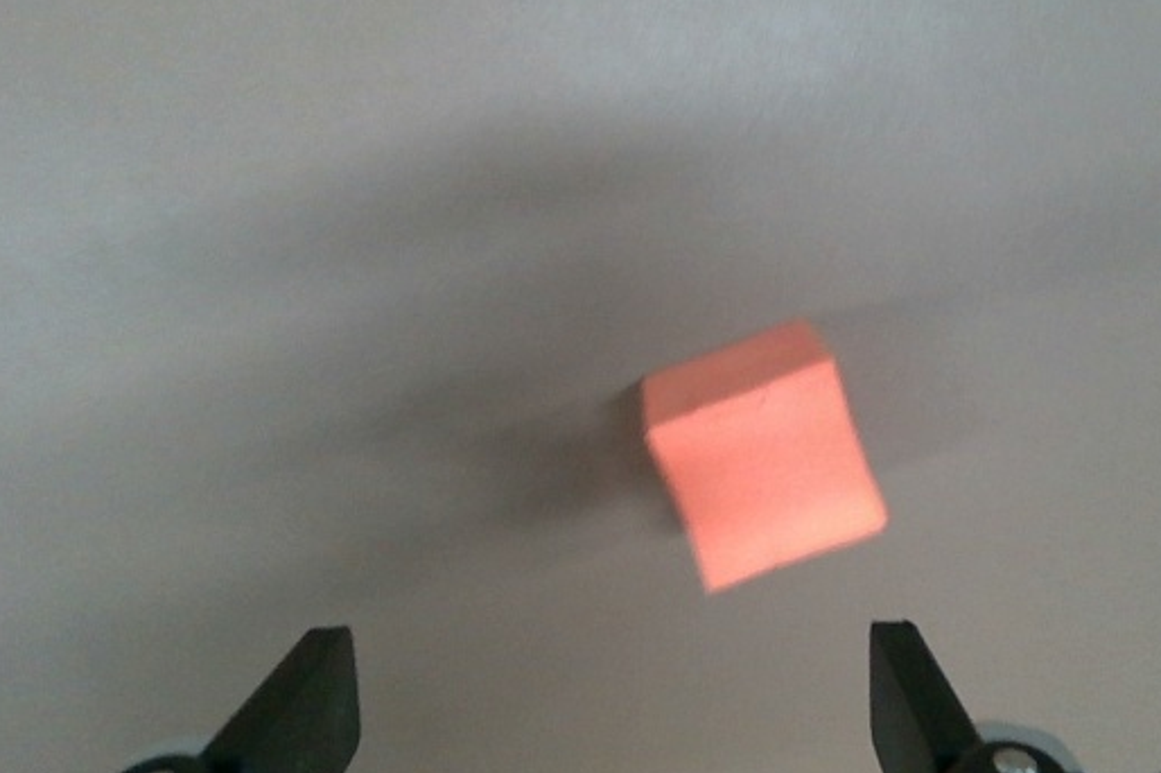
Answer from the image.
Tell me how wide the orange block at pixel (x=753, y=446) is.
about 6.2 centimetres

